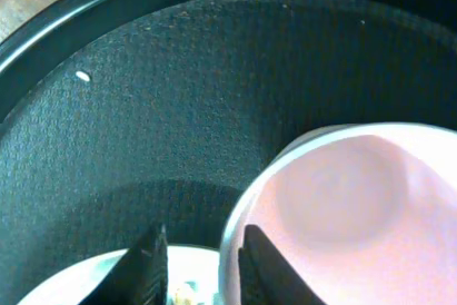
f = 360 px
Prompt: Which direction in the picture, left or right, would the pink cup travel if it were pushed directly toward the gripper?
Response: Left.

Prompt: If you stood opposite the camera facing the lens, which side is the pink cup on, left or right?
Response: Left.

